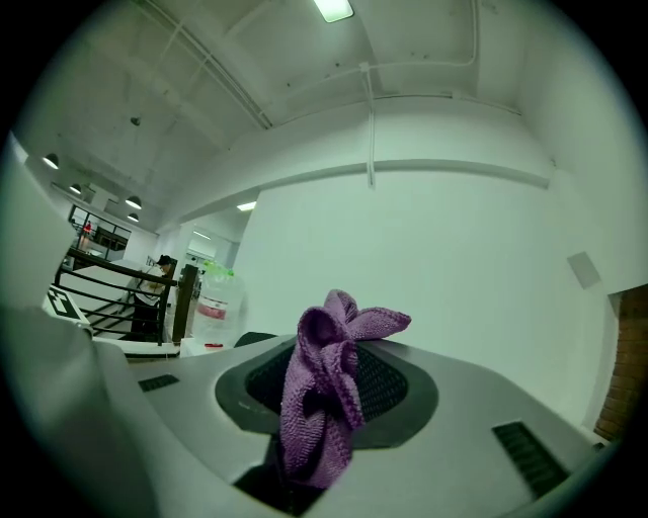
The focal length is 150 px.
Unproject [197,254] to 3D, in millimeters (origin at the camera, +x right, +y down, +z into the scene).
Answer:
(-3754, -190, 3663)

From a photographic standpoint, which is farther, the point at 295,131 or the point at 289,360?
the point at 295,131

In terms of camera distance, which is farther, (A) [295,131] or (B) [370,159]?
(A) [295,131]

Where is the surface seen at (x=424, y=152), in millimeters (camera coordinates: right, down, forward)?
(589, -661, 720)

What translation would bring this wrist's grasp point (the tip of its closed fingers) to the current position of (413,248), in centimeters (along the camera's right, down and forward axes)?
(41.1, -11.2, 55.7)

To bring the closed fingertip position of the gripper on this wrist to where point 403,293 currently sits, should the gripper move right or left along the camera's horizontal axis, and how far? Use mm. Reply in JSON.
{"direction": "right", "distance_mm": 342}

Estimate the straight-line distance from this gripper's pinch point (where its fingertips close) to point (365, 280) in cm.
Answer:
63.5

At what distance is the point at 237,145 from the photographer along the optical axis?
2.150 metres

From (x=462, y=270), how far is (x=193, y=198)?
379.2 centimetres

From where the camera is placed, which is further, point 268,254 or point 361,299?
point 268,254

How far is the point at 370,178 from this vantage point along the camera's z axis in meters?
0.850

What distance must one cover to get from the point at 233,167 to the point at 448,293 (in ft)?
8.896

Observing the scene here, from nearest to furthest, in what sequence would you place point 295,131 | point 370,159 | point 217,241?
point 370,159 → point 295,131 → point 217,241

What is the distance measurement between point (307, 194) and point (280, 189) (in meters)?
0.312

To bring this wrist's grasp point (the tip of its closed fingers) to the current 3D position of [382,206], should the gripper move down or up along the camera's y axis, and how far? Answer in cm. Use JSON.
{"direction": "up", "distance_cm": 34.9}

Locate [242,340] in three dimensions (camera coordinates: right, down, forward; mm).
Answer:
(-100, 94, 155)

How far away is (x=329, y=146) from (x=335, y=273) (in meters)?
1.064

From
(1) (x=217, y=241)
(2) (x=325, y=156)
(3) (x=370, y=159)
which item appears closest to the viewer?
(3) (x=370, y=159)

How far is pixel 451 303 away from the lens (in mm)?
536

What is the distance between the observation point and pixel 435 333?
528 millimetres

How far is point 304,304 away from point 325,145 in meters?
1.262

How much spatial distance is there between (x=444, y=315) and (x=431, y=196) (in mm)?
596

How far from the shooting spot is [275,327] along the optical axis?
0.825 meters

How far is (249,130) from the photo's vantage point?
1933 millimetres

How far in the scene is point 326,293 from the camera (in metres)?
0.768

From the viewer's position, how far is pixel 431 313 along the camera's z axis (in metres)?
0.559

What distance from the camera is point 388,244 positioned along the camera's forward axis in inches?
28.25
